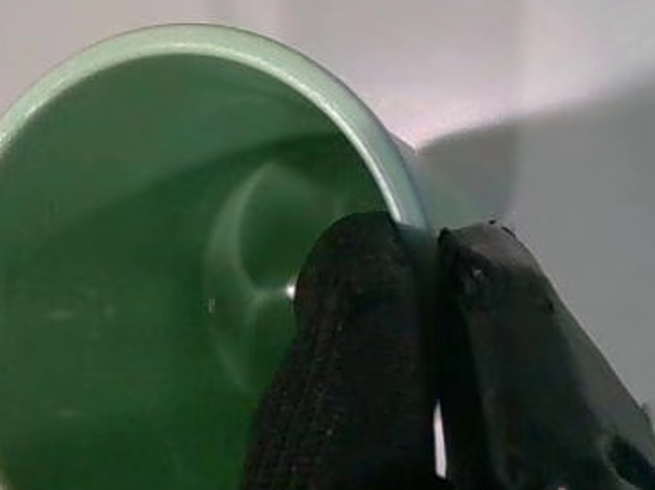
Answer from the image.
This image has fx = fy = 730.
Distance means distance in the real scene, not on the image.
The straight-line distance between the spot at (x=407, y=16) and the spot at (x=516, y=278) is 17 cm.
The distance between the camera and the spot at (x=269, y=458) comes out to 6 cm.
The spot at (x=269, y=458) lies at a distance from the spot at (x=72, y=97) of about 7 cm.
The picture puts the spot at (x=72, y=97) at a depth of 11 cm.
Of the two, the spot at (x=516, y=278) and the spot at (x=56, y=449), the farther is the spot at (x=56, y=449).
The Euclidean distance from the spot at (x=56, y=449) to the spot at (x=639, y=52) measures 17 cm.
